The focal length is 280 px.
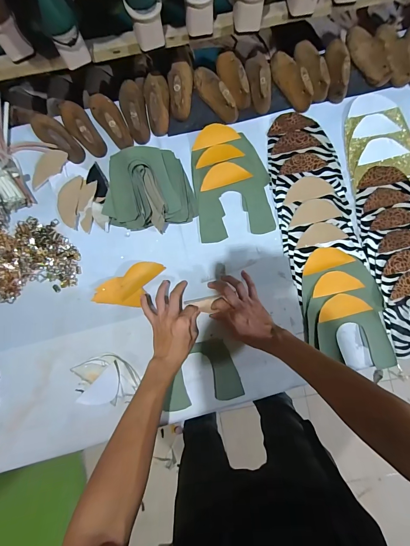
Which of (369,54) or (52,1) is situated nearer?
(52,1)

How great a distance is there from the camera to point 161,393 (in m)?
0.444

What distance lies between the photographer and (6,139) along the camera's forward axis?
0.595m

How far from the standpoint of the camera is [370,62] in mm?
595

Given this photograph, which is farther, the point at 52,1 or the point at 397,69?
the point at 397,69

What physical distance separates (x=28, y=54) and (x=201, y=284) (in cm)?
52.2

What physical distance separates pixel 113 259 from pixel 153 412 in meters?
0.318

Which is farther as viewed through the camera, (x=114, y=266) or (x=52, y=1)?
(x=114, y=266)

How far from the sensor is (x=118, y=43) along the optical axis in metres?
0.513

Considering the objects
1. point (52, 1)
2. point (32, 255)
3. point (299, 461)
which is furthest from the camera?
point (32, 255)

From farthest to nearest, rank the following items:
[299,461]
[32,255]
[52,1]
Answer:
[32,255]
[299,461]
[52,1]

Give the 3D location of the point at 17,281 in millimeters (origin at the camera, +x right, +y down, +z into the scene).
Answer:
(-391, 19, 586)

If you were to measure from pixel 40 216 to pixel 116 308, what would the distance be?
0.856 ft

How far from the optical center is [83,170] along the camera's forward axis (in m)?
0.600

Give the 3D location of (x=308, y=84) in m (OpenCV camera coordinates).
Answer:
(0.207, -0.379, 0.564)

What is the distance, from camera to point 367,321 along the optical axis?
573 mm

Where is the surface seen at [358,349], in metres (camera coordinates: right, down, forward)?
(0.313, 0.156, 0.573)

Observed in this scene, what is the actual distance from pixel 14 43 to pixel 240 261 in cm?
54.6

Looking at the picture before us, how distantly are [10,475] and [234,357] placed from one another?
0.778 metres

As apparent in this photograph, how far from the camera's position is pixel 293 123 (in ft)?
2.008

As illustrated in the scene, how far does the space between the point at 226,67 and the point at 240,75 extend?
61 millimetres

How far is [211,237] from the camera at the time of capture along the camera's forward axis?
0.593 meters

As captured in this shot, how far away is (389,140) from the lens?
597mm
